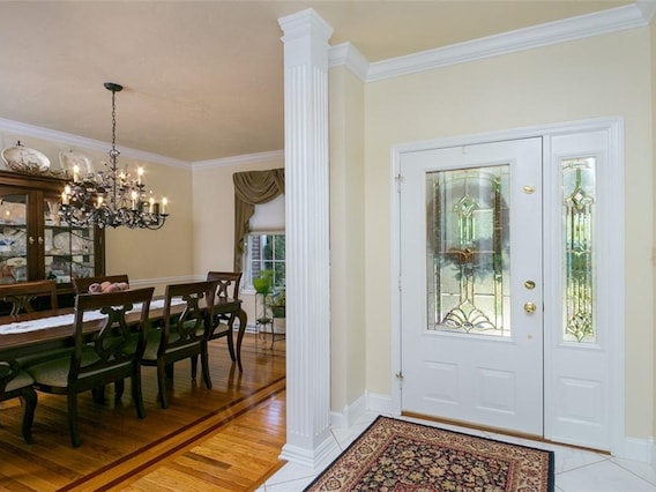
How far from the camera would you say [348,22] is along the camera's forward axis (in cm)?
246

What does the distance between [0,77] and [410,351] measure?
4034mm

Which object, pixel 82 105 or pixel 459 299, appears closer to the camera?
pixel 459 299

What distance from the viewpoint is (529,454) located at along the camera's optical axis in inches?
95.9

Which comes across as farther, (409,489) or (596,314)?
(596,314)

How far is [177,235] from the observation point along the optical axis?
6.32m

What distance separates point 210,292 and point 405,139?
231 cm

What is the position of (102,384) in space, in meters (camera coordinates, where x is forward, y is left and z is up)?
(2.75, 1.64, -1.00)

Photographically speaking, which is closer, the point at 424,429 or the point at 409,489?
the point at 409,489

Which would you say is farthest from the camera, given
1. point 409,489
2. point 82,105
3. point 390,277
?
point 82,105

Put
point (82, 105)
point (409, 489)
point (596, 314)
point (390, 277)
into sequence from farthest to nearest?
point (82, 105)
point (390, 277)
point (596, 314)
point (409, 489)

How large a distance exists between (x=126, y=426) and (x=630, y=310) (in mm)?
3603

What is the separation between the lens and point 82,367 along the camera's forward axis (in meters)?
2.61

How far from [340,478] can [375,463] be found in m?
0.27

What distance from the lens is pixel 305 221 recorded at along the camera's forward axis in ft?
7.88

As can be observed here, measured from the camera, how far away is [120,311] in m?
2.77

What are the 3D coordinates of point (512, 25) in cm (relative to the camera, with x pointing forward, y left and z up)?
(255, -123, 147)

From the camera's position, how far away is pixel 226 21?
2.39m

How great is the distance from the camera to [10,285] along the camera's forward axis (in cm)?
339

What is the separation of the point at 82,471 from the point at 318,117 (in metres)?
2.62

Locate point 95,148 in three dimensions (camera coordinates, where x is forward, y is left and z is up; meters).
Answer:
(5.06, 3.11, 1.31)

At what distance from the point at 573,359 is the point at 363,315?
58.0 inches

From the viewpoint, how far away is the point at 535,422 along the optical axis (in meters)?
2.65
